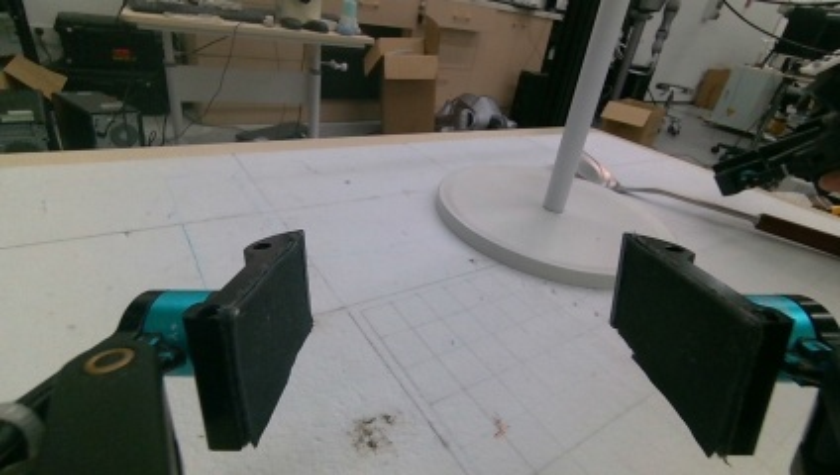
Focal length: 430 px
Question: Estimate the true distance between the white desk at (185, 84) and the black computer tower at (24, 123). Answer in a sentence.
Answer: A string stretched from the white desk at (185, 84) to the black computer tower at (24, 123) would measure 72.8 cm.

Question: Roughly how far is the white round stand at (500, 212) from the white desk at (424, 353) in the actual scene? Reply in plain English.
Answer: Straight-line distance, the white round stand at (500, 212) to the white desk at (424, 353): 17.2 cm.

